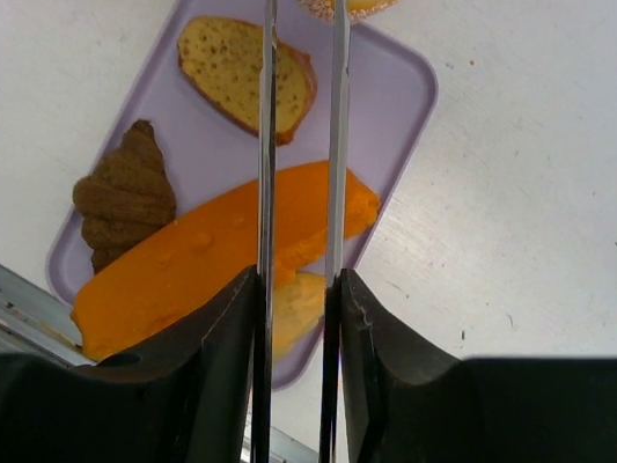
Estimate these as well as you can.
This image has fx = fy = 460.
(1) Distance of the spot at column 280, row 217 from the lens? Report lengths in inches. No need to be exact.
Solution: 12 in
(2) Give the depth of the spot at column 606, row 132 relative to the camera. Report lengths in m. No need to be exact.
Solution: 0.40 m
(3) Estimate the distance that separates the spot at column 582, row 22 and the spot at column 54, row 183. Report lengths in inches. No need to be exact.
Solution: 19 in
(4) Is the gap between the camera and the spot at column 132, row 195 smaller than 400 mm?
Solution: yes
